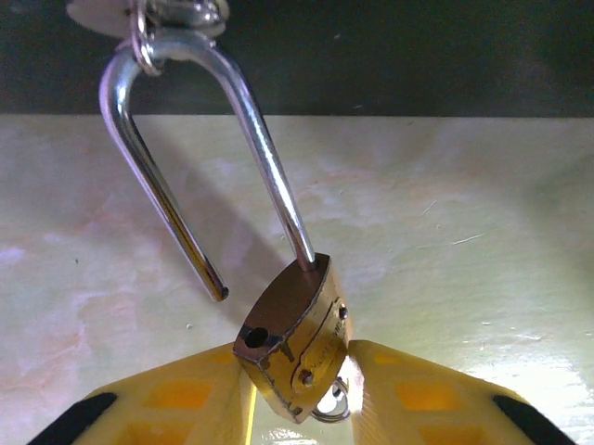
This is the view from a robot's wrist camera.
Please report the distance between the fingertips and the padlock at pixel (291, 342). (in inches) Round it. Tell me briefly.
The padlock at pixel (291, 342) sits 1 inch from the gripper's fingertips.
